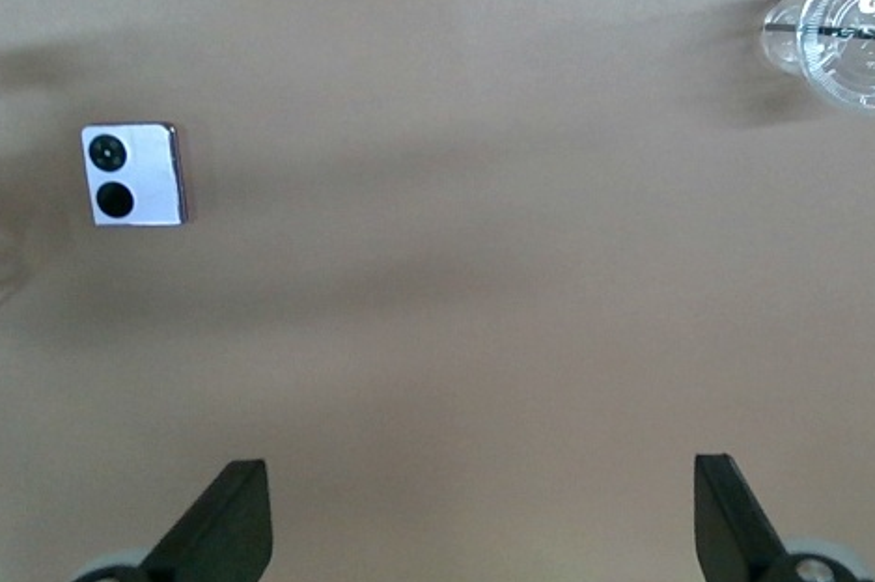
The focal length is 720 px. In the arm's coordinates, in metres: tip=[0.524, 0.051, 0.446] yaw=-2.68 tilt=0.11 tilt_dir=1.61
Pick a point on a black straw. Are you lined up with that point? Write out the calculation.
Black straw: at (864, 34)
Spot straight below the gripper: (536, 161)
Gap right in the picture ≈ 0.205 m
Gap up in the picture ≈ 0.097 m
Picture right, in the arm's axes = (cos(yaw), sin(yaw)) = (cos(-2.68), sin(-2.68)) = (-0.895, -0.445)
Picture up, in the arm's axes = (-sin(yaw), cos(yaw)) = (0.445, -0.895)
Move = gap right × picture right + gap up × picture up = 0.205 × (-0.895, -0.445) + 0.097 × (0.445, -0.895) = (-0.140, -0.178) m
Target = tip + move = (0.524, 0.051) + (-0.140, -0.178) = (0.384, -0.127) m
Length of the move = √((-0.140)² + (-0.178)²) = 0.226 m
Lined up (within 0.02 m)? 0.226 ≥ 0.02, so no
